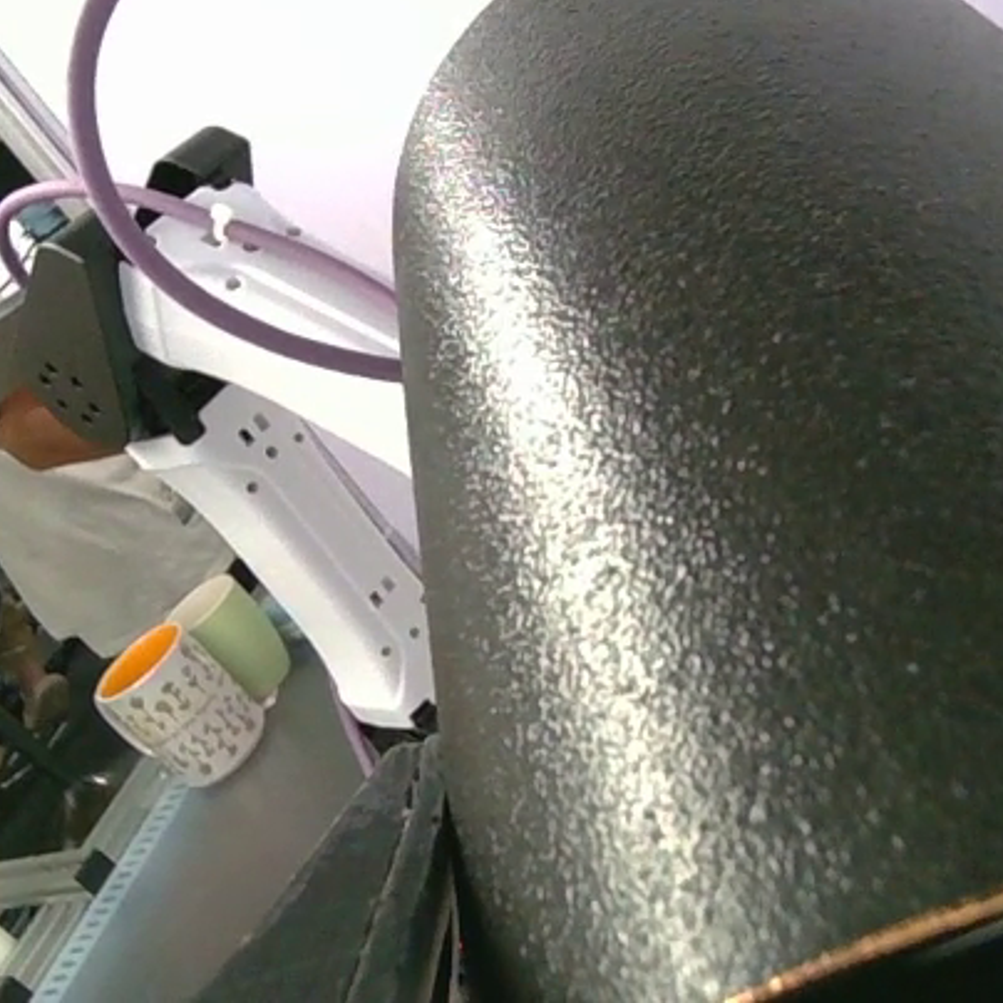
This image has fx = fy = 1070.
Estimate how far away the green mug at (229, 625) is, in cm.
98.4
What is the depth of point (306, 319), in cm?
37.4
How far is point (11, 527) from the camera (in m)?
1.452
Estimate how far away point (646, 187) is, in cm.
9.0
